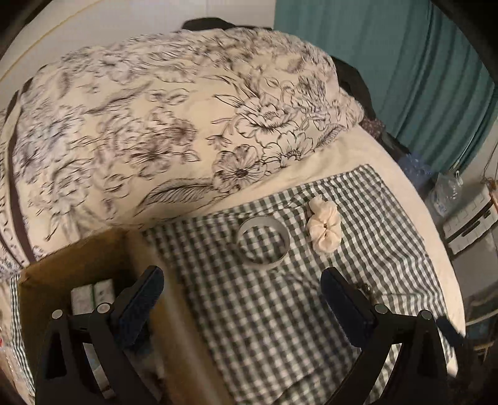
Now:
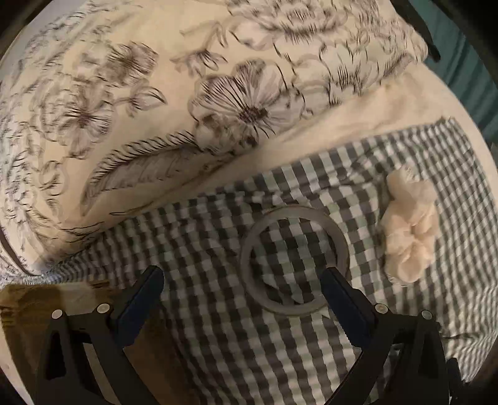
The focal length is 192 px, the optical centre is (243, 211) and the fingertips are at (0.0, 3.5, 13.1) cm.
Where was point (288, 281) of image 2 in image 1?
[260, 256]
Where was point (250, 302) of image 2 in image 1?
[239, 268]
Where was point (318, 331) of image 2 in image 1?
[280, 283]
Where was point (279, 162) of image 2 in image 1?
[252, 199]
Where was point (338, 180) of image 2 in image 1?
[282, 206]
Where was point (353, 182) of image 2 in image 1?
[291, 207]
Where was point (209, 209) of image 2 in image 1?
[214, 222]
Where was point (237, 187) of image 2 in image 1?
[230, 210]
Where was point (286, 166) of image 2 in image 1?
[256, 200]
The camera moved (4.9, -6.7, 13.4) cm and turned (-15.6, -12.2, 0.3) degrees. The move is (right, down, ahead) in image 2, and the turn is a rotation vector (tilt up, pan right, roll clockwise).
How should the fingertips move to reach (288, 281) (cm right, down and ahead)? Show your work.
In image 1: (260, 256)
Lens distortion: small
Corrected for the turn = (260, 256) rotated by (15.6, 12.2, -0.3) degrees = (302, 203)
Shift in y = 203 - 281 = -78 px
Pixels from centre = 203 - 211 = -8 px
Depth = (focal length * move down - pixels from centre * move ahead) / shift = (192 * (-6.7) - (-8) * 13.4) / (-78) = (-1286.4 - (-107.2)) / (-78) = -1179.2 / (-78) = 15.1 cm
Right of the camera: about 3.8 cm
Down from the camera: about 5.9 cm
From the fingertips = (right, down, depth) - fingertips = (3.8, 5.9, 15.1) - (0.0, 3.5, 13.1) = (3.8, 2.4, 2.0) cm
Would the fingertips close on that exact spot? no
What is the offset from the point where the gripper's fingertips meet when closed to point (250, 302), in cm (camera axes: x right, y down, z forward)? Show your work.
In image 1: (239, 268)
Lens distortion: small
Corrected for the turn = (239, 268) rotated by (15.6, 12.2, -0.3) degrees = (280, 214)
Shift in y = 214 - 302 = -88 px
Pixels from centre = 214 - 211 = 3 px
Depth = (focal length * move down - pixels from centre * move ahead) / shift = (192 * (-6.7) - 3 * 13.4) / (-88) = (-1286.4 - 40.2) / (-88) = -1326.6 / (-88) = 15.1 cm
Right of the camera: about 0.6 cm
Down from the camera: about 7.8 cm
From the fingertips = (right, down, depth) - fingertips = (0.6, 7.8, 15.1) - (0.0, 3.5, 13.1) = (0.6, 4.3, 2.0) cm
Would the fingertips close on that exact spot? no
